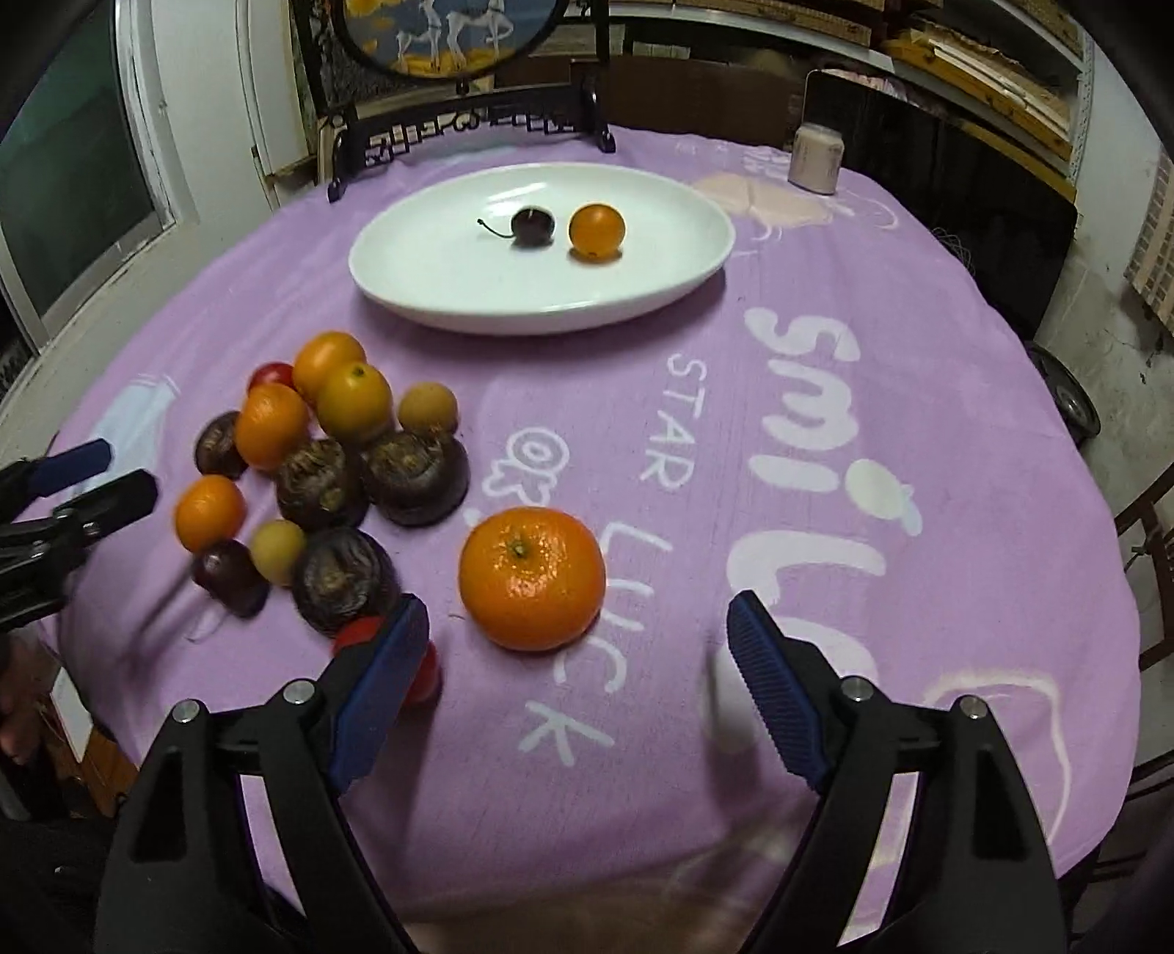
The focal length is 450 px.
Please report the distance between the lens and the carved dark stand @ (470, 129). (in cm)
about 48.0 centimetres
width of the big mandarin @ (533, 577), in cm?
about 4.4 centimetres
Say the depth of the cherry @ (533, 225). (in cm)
about 26.6 centimetres
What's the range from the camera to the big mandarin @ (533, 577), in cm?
about 12.2 centimetres
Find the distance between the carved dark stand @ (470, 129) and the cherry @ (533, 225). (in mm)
about 406 millimetres
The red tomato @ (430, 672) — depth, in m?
about 0.118 metres
